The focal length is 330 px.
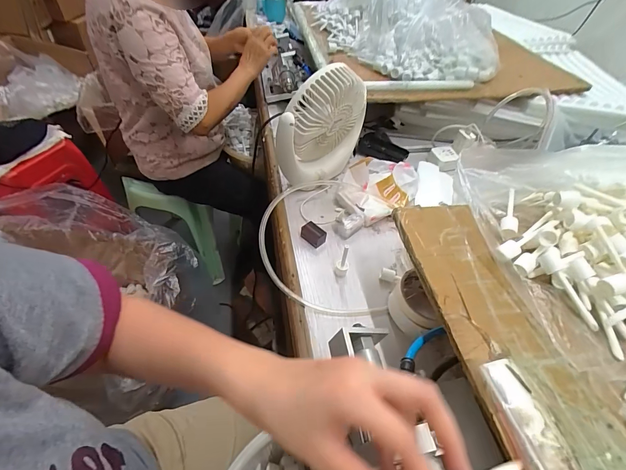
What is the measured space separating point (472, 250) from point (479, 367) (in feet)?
0.481

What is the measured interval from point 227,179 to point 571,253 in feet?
2.711

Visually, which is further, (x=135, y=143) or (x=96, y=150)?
(x=96, y=150)

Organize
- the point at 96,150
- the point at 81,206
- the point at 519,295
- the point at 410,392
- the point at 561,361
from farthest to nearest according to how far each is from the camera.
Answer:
1. the point at 96,150
2. the point at 81,206
3. the point at 519,295
4. the point at 561,361
5. the point at 410,392

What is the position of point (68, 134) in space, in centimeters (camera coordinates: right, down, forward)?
(-84.6, -34.6, 113.1)

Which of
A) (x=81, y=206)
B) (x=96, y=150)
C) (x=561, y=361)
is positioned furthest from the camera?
(x=96, y=150)

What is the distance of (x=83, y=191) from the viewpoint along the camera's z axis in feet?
3.014

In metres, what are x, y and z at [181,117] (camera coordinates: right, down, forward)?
(-0.283, -0.253, 0.706)

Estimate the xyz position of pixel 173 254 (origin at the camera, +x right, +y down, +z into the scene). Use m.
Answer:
(-0.346, 0.048, 0.812)

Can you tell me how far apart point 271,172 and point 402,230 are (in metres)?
0.363

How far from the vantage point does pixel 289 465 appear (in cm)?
53.9

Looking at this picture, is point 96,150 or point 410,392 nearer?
point 410,392

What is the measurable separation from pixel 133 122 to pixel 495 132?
86.6cm

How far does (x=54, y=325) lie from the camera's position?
23.2 cm

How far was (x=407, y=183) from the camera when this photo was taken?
59.9 centimetres

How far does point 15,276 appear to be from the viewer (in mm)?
220

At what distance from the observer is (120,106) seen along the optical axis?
78.9cm

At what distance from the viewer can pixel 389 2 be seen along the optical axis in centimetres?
72.0

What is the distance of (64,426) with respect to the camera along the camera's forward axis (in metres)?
0.220

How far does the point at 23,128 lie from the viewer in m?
1.053

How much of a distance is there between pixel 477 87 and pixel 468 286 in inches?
22.05

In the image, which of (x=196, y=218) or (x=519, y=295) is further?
(x=196, y=218)

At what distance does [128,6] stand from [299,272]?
0.584 metres
